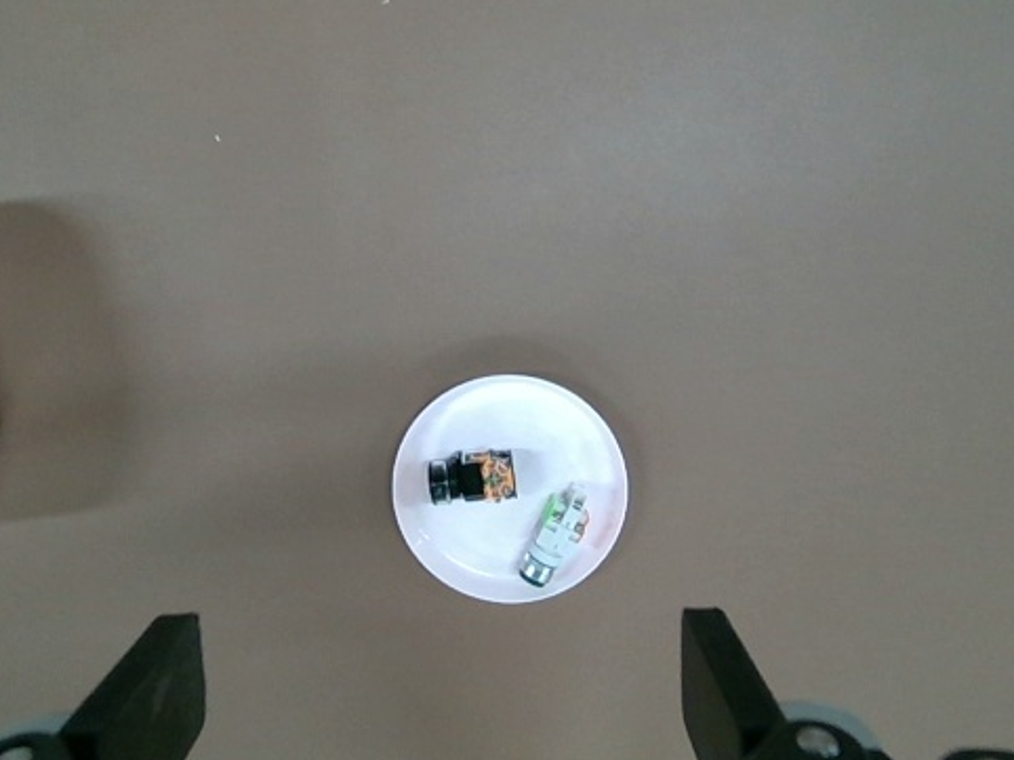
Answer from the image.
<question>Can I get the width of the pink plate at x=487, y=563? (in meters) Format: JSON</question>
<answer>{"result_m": 0.186}</answer>
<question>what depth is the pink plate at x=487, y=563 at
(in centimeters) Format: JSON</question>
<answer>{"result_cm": 65.9}</answer>
